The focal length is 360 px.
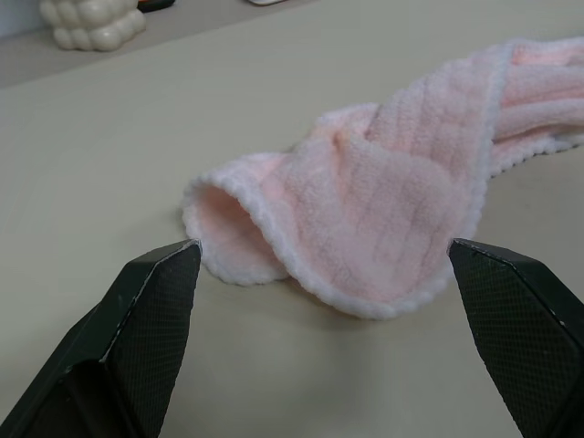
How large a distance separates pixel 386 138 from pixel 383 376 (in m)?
0.129

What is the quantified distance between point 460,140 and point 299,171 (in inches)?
3.52

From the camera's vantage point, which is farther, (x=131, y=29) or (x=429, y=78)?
(x=131, y=29)

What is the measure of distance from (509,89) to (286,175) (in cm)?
15.1

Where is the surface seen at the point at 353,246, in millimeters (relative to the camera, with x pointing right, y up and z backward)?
(29, -12, -169)

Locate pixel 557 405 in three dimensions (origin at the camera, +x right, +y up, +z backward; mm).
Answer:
(45, -32, -61)

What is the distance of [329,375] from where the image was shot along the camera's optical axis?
130 mm

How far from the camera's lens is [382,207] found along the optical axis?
0.182m

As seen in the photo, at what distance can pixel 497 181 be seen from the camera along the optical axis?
0.651 ft

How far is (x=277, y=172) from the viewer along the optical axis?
0.188 metres

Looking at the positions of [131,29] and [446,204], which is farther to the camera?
[131,29]

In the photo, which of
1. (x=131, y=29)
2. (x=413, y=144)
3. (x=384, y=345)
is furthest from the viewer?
(x=131, y=29)

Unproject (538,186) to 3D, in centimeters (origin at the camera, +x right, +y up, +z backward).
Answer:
(13.6, 1.9, -19.7)

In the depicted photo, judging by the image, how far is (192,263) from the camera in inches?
3.78

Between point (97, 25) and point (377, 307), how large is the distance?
0.458m

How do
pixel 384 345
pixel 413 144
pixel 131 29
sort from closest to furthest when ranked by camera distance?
pixel 384 345
pixel 413 144
pixel 131 29

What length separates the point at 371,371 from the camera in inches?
5.11

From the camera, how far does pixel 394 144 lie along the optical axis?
0.656ft

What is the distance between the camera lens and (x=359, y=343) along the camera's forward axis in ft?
0.461

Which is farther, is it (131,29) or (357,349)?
(131,29)

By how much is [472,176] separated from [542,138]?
3.18 inches

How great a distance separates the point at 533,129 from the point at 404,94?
0.085 metres

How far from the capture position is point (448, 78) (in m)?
0.213
